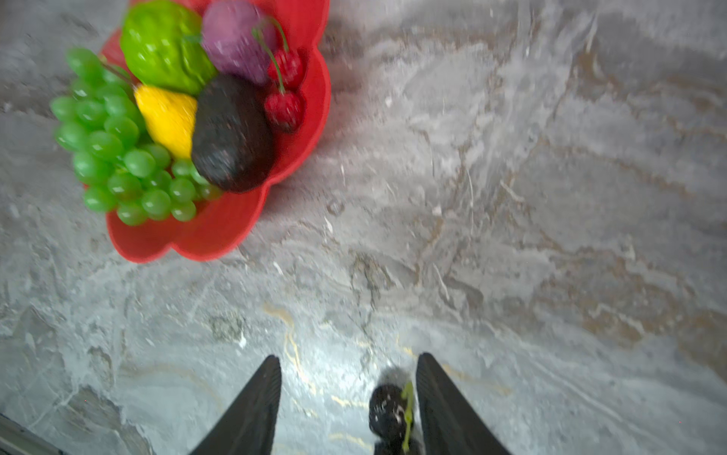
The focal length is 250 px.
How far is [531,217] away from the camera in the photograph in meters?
0.15

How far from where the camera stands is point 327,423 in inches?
7.12

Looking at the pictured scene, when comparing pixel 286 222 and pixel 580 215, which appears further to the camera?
pixel 286 222

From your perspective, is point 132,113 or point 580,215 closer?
point 580,215

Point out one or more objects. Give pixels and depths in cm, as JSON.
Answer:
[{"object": "fruit bowl", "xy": [220, 232], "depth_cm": 18.5}, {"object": "black berries", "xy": [387, 410], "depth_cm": 15.2}]

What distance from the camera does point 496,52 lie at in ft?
0.56

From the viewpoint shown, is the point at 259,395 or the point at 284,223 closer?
the point at 259,395

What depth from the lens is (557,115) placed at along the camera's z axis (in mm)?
156

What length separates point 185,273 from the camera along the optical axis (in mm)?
241

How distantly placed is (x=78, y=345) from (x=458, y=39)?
1.526ft

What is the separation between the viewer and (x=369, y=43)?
0.20 meters

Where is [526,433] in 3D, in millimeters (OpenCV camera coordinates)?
(102, 111, 143)

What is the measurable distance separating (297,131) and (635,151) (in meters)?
0.21

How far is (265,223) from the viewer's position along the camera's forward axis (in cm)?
21.7

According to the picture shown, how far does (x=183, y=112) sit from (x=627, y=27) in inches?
11.74

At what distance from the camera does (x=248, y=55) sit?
0.19 metres

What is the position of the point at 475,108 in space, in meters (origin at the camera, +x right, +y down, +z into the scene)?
(0.088, -0.073, 0.172)

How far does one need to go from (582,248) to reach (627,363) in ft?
0.19
